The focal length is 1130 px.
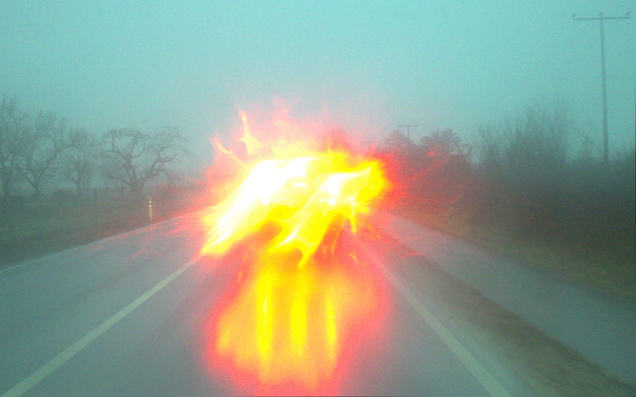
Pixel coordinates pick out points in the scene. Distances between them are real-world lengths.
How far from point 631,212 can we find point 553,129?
793 centimetres

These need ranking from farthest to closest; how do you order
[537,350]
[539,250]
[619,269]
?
[539,250] → [619,269] → [537,350]

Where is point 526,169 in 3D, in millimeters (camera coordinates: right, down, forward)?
(6994, -836, 37672)

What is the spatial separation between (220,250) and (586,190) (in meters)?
9.03

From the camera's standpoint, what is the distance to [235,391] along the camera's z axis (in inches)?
320

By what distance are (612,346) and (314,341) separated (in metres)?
10.4

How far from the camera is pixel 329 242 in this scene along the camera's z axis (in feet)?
71.9

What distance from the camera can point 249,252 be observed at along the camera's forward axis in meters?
21.9

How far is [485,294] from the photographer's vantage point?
645 inches

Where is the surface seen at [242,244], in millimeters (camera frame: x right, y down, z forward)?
(-1412, 962, 21794)

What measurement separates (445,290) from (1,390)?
10.4 metres

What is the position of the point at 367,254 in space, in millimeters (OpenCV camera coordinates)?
(988, 1162, 21933)

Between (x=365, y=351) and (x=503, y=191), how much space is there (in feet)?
94.5

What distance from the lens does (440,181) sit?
54691mm

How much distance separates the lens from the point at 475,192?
50.5m

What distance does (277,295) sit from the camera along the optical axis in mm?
21905

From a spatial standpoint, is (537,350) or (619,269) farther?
(619,269)

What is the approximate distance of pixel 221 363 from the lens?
9.30m

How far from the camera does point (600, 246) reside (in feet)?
76.5

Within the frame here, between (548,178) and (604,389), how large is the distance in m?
20.5

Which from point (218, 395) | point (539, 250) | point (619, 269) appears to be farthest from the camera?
point (539, 250)

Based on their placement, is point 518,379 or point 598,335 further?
point 598,335

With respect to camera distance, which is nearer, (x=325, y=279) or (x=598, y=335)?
(x=598, y=335)
